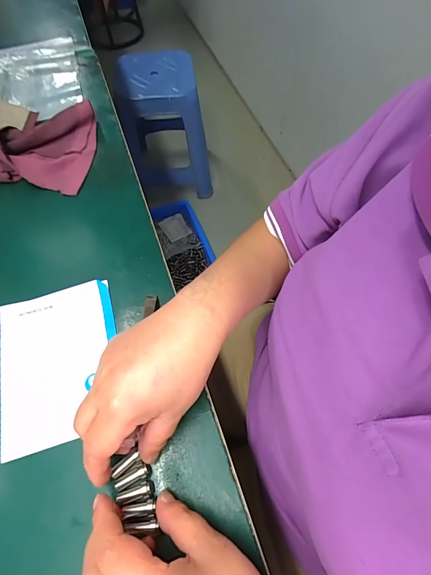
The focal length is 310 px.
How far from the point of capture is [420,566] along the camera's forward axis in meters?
0.153

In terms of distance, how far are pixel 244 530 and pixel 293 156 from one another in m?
1.593

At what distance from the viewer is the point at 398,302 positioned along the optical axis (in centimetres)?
19.0

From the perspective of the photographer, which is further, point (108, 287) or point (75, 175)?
point (75, 175)

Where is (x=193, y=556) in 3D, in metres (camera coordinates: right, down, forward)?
(-0.013, 0.160, 0.185)

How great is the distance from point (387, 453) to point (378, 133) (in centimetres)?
20.6

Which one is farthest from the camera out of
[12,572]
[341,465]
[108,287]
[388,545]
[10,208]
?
[10,208]

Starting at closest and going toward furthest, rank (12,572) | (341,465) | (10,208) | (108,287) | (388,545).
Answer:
(388,545)
(341,465)
(12,572)
(108,287)
(10,208)

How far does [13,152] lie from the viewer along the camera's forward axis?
0.400m

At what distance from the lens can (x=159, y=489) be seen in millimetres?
237

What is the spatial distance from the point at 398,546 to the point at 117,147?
0.473 meters

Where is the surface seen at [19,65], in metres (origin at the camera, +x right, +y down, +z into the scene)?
(-0.298, -0.337, 0.471)

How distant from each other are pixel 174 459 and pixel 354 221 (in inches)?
8.77

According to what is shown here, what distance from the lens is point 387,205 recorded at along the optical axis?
0.631 ft

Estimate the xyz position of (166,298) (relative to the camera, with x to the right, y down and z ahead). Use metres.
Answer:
(-0.049, 0.011, 0.310)

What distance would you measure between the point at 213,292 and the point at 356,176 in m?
0.131

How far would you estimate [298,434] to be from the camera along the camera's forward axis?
226 millimetres

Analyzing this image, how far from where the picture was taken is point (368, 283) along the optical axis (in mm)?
200

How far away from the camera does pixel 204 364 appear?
21.4 centimetres

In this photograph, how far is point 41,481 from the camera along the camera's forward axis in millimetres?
243

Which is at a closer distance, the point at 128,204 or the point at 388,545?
the point at 388,545

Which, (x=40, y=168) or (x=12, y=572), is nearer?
(x=12, y=572)

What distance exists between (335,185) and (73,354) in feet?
0.884
